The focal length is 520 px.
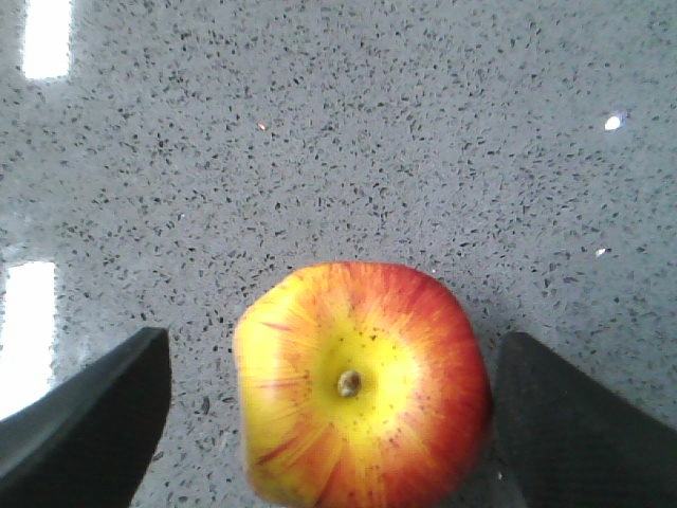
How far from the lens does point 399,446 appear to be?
117mm

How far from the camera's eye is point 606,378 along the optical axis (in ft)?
0.608

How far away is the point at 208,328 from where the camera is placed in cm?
19.0

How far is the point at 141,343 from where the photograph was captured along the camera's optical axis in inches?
4.09

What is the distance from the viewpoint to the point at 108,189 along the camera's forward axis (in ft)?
0.682

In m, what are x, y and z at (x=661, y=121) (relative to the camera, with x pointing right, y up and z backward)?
(0.136, 0.049, -0.219)

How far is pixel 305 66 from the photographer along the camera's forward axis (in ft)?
0.747

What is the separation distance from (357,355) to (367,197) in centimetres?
9.2

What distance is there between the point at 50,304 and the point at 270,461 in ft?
0.396

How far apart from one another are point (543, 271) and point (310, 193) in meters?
0.094

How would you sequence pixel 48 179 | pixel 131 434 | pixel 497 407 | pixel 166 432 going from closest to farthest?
pixel 131 434 < pixel 497 407 < pixel 166 432 < pixel 48 179

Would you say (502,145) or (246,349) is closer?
(246,349)

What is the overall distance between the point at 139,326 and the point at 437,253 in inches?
4.46

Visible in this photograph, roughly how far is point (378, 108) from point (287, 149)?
0.043 metres

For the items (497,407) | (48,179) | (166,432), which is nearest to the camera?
(497,407)

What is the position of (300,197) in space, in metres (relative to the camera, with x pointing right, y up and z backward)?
(-0.014, 0.016, -0.207)

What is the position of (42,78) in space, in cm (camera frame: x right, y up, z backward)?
(-12.5, 6.8, -22.5)

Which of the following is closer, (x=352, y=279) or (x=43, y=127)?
(x=352, y=279)

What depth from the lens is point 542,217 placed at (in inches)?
8.07

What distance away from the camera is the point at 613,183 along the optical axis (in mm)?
210

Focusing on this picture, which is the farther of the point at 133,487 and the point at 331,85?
the point at 331,85

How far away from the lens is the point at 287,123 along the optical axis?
0.715 feet

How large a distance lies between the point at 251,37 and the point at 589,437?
8.23 inches
